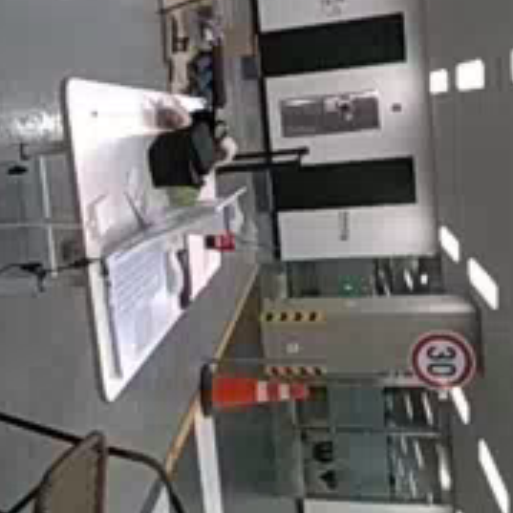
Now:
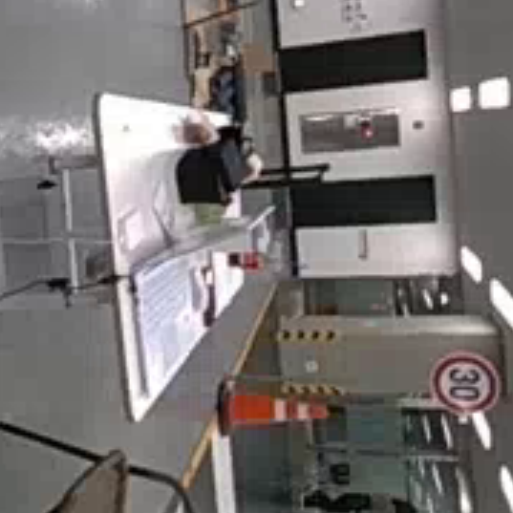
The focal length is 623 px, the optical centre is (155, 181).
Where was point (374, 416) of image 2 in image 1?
[355, 395]
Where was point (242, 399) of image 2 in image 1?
[224, 381]
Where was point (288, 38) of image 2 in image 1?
[267, 22]
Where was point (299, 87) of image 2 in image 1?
[279, 71]
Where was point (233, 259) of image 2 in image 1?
[209, 241]
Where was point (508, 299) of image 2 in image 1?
[485, 277]
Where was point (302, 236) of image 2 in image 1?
[283, 219]
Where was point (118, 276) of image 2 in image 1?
[90, 259]
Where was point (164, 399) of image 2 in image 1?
[139, 380]
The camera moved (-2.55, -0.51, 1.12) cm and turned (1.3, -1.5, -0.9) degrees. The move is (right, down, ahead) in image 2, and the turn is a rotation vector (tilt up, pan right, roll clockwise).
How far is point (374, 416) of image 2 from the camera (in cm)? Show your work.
In image 1: (355, 395)
Lens distortion: small
Corrected for the turn = (355, 395) rotated by (-1.3, 1.5, 0.9) degrees = (371, 416)
Disparity in x = 371 - 374 = -3 px, too small to triangulate
Estimated depth ≈ 862.4 cm
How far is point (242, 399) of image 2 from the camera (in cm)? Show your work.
In image 1: (224, 381)
Lens distortion: small
Corrected for the turn = (224, 381) rotated by (-1.3, 1.5, 0.9) degrees = (238, 399)
Disparity in x = 238 - 242 = -4 px, too small to triangulate
Estimated depth ≈ 469.4 cm
